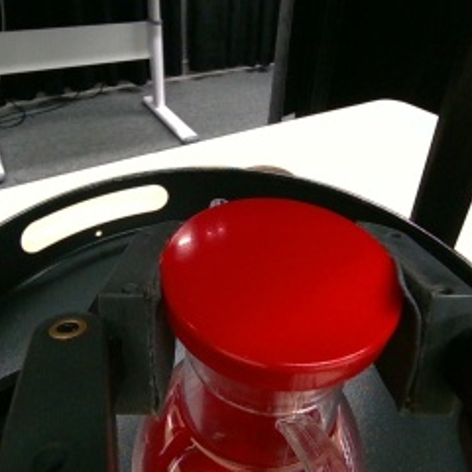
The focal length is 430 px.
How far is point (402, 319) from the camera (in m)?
0.081
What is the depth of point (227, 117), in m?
2.016
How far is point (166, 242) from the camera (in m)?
0.095
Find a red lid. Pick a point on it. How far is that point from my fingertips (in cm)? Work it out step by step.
Where the fingertips would meet: at (266, 264), depth ~ 11.4 cm
Red lid: at (280, 280), depth ~ 7.9 cm
Ahead = object depth - fingertip depth = 7.9 - 11.4 = -3.5 cm
Right of the fingertips ~ 0.0 cm
Down from the fingertips ~ 0.1 cm
Straight-line distance = sqrt(ahead**2 + right**2 + down**2) = sqrt((-3.5)**2 + 0.0**2 + 0.1**2) = 3.5 cm
